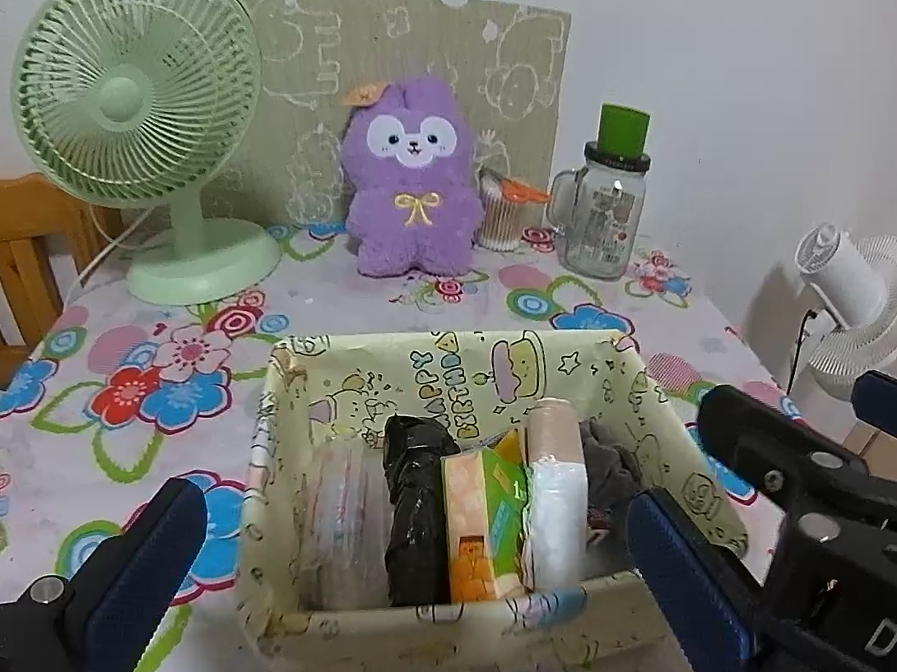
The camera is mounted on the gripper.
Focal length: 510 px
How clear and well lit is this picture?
The scene is evenly lit and fairly clear, though the image looks a little grainy and soft.
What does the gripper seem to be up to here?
It seems to be packing items into a container or taking them out.
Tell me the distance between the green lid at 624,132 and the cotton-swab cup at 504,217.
166 mm
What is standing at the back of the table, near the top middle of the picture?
A fluffy purple plush toy
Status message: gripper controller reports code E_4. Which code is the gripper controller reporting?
E_4
